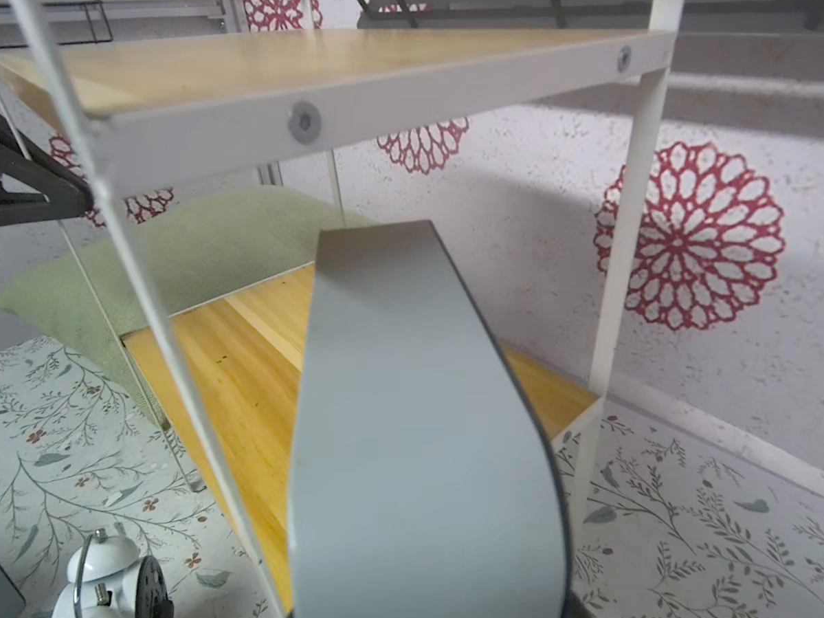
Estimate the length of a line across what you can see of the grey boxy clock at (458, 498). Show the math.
Real size ≈ 4.1 cm
Edge pixels: (288, 498), (561, 498)
Size in the image = 561 − 288 = 273 px
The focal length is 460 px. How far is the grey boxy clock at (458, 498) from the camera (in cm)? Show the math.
Distance = focal length × real size ÷ size in the image = 460 × 4.1 ÷ 273 = 6.9 cm
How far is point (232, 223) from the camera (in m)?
0.584
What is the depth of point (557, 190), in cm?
51.1
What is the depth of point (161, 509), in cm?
42.6
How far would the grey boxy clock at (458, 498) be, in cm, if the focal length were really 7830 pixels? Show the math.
Distance = focal length × real size ÷ size in the image = 7830 × 4.1 ÷ 273 = 117.6 cm
